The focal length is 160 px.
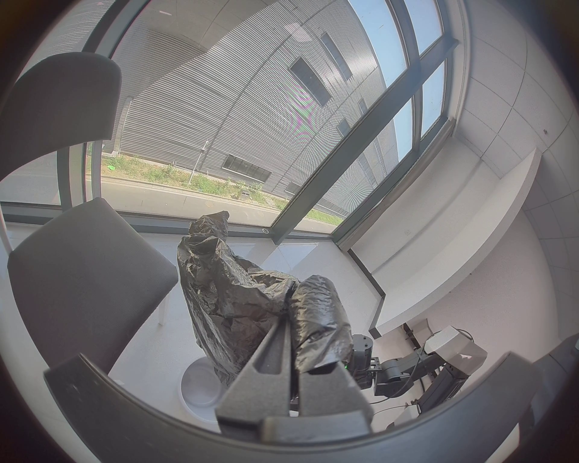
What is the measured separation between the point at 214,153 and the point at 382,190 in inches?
94.95

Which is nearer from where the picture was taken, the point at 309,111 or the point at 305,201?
the point at 309,111

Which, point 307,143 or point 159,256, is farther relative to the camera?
point 307,143

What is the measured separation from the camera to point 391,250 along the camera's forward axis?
7.812 ft

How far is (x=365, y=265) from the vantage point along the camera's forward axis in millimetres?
2610

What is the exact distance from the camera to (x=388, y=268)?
2391 millimetres

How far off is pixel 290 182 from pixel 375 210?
1.740 m

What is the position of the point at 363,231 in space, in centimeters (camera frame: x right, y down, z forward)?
(122.1, -0.2, 244.3)

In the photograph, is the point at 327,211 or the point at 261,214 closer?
the point at 261,214

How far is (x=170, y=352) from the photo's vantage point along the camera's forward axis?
432mm

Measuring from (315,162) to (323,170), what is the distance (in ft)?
0.286

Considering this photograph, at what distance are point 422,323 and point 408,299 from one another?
48.72 inches

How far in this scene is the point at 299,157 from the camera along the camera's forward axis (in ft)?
3.431

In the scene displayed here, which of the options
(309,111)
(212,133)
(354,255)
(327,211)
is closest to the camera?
(212,133)

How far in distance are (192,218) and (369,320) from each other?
207.4 cm

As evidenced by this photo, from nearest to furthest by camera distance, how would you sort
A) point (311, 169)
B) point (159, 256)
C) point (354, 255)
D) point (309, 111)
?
point (159, 256) < point (309, 111) < point (311, 169) < point (354, 255)

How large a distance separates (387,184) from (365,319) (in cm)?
199.1

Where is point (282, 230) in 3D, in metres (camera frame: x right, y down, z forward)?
(-0.066, -0.004, 1.427)

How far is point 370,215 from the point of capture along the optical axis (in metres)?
2.337

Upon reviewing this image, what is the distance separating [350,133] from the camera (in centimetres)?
107.3

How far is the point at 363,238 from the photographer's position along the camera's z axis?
8.651 ft

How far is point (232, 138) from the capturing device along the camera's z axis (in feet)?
2.317

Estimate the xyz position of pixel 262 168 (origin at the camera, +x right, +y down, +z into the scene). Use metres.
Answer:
(-0.175, -0.403, 0.952)
